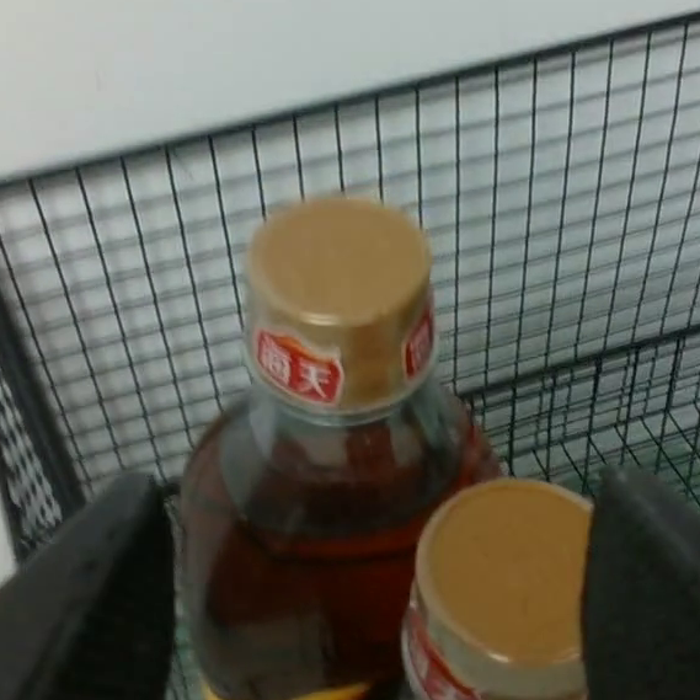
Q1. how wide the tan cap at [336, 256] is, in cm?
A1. About 3.1 centimetres.

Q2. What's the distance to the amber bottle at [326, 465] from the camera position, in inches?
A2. About 8.4 inches.

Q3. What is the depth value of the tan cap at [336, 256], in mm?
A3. About 193 millimetres.

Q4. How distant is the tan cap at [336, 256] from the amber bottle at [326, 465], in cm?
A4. About 4.4 centimetres.

